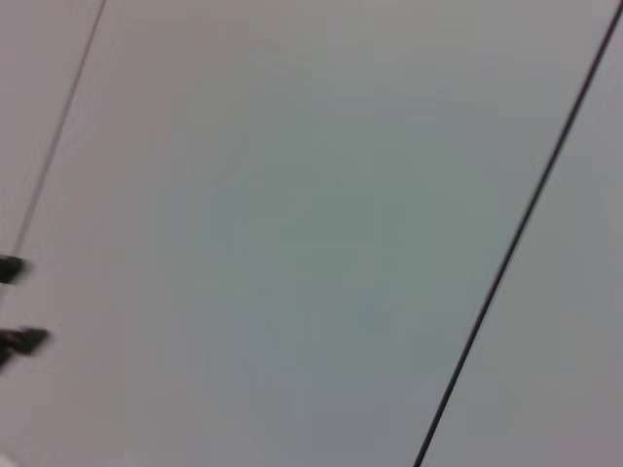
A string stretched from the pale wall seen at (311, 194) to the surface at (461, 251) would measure 11.7 centimetres.
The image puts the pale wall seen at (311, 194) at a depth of 43.7 centimetres.
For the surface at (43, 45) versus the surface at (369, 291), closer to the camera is the surface at (369, 291).
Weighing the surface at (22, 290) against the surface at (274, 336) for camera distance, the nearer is the surface at (274, 336).
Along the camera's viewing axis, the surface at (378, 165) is 41.7 centimetres out.
